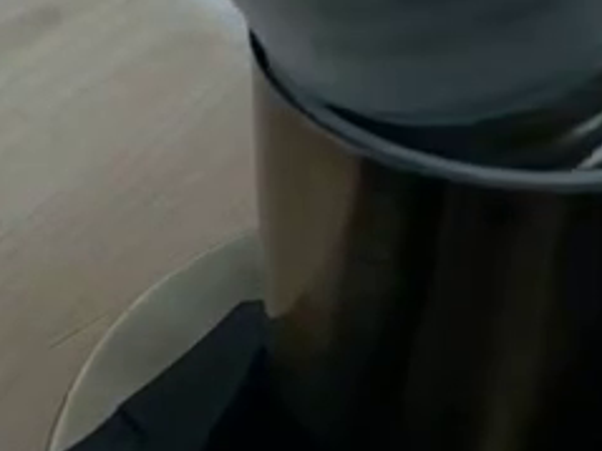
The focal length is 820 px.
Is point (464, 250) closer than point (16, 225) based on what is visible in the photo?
Yes

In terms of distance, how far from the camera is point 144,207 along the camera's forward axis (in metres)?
0.159

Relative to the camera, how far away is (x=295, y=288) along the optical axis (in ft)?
0.240

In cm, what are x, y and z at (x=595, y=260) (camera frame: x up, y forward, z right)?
(-0.3, 6.0, 2.2)

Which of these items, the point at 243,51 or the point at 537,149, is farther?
the point at 243,51

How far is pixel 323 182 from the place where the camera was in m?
0.062

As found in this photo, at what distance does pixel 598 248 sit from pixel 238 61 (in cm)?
14.9

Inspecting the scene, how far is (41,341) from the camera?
136 mm

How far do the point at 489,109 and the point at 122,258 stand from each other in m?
0.103

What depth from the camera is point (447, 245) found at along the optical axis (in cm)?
6.0

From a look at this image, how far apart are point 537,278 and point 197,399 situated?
3.6 centimetres

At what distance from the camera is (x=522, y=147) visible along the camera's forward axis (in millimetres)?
60

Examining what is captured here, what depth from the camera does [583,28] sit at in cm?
5.4

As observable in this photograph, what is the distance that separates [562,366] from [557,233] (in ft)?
0.052

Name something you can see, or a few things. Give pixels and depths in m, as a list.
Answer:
- brass socket (454,353): 0.067 m

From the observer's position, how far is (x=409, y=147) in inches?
2.40

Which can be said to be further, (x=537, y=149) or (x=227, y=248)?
(x=227, y=248)

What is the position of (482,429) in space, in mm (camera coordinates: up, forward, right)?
(-18, 72, 16)
